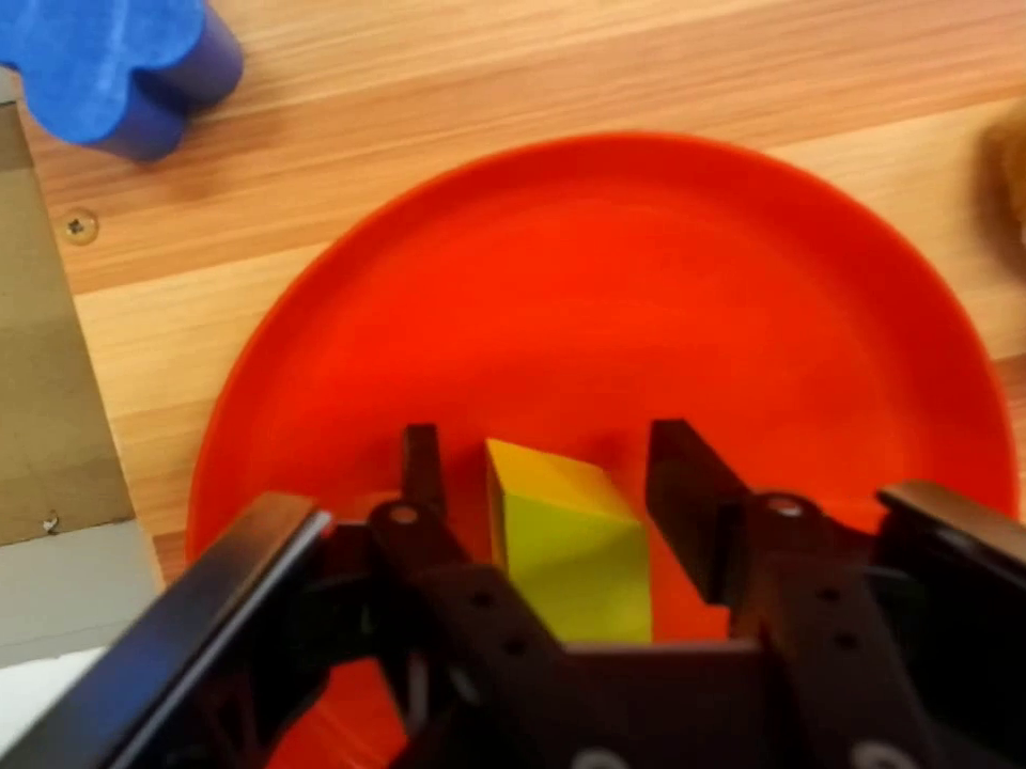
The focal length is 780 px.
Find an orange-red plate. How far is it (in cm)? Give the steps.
Pixel: (594, 266)
Endpoints: (235, 368), (963, 314)
Span in pixels = sqrt((963 - 235)^2 + (368 - 314)^2) = 730 px
Real span ≈ 15.3 cm
Depth = focal length * real span / span in pixels = 780 * 15.3 / 730 = 16.3 cm
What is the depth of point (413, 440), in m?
0.161
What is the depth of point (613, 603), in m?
0.156
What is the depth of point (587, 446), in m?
0.188
